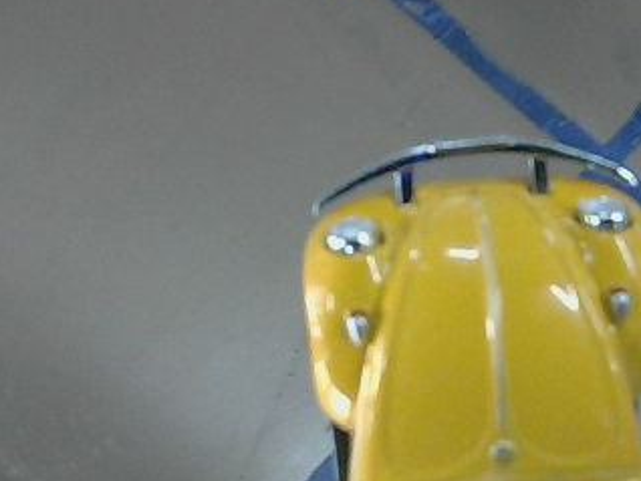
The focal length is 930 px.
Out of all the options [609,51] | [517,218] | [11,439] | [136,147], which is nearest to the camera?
[517,218]

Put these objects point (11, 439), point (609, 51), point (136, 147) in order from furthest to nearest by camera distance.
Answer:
point (11, 439)
point (136, 147)
point (609, 51)

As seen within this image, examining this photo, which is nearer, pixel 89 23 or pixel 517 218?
pixel 517 218

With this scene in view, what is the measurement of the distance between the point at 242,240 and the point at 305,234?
0.94 inches

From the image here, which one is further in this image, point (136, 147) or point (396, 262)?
point (136, 147)

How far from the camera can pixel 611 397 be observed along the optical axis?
0.371 ft

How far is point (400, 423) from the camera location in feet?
0.373

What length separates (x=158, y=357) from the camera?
0.372 metres

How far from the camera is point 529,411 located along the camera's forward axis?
0.112 metres

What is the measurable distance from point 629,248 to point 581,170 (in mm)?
224

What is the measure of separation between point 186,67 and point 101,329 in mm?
106

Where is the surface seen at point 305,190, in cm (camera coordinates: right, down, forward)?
(-0.5, -1.9, 35.3)

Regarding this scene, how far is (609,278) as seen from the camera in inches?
4.85

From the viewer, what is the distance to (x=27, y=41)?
35.3 cm

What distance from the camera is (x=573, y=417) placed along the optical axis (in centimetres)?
11.2

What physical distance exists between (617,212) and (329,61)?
0.748ft

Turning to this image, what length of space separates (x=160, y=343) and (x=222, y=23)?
0.125 meters

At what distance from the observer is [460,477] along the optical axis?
111mm

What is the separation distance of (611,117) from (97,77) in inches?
7.49

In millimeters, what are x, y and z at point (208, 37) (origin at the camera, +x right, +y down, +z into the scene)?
(-40, -74, 346)

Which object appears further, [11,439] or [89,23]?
[11,439]

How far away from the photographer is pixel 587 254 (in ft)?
0.405

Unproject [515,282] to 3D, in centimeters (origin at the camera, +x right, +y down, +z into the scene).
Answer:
(2.5, 0.5, 11.7)
